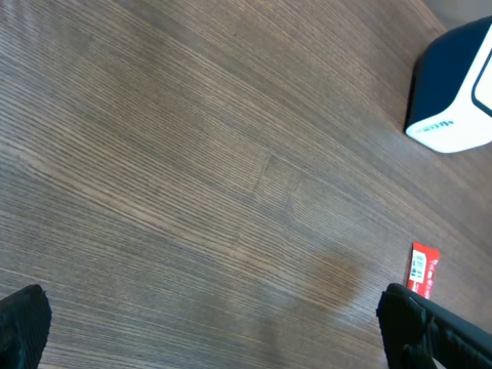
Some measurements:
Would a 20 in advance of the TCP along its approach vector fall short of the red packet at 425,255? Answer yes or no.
No.
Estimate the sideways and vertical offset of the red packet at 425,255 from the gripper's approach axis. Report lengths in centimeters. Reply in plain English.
In the gripper frame, pointing the fingers straight at the red packet at 425,255 calls for a shift of 24.3 cm right and 16.8 cm down.
